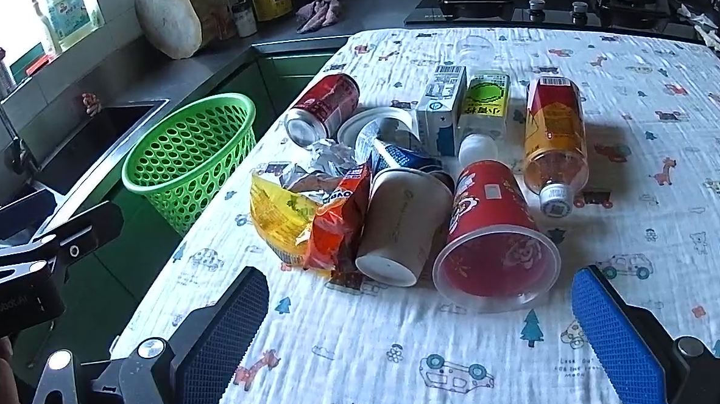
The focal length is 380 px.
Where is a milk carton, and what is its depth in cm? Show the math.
Pixel: (440, 109)
Opposite edges: (417, 107), (459, 112)
Apparent span = √((459 - 417)² + (112 - 107)²) = 42 px
Real span ≈ 4.6 cm
Distance = focal length · real span / apparent span = 380 · 4.6 / 42 = 41.6 cm
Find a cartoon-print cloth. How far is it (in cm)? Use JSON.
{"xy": [395, 403], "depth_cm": 23.0}
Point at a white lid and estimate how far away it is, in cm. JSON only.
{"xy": [555, 196], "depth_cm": 30.2}
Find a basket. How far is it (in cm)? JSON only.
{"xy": [186, 158], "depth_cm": 66.0}
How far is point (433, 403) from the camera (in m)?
0.23
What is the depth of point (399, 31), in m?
0.79
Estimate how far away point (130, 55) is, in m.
0.97
